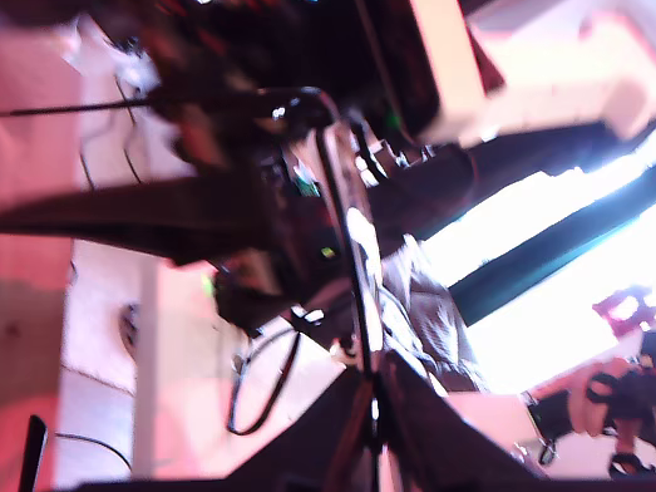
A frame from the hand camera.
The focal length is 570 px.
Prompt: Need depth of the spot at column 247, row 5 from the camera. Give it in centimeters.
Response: ~21 cm.

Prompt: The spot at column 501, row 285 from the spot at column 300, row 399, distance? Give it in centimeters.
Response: ~312 cm.

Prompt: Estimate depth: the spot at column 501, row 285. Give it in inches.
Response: ~137 in.

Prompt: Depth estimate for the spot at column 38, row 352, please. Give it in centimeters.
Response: ~33 cm.

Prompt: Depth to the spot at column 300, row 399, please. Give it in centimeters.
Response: ~57 cm.

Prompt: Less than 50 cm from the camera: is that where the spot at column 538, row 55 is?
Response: Yes.

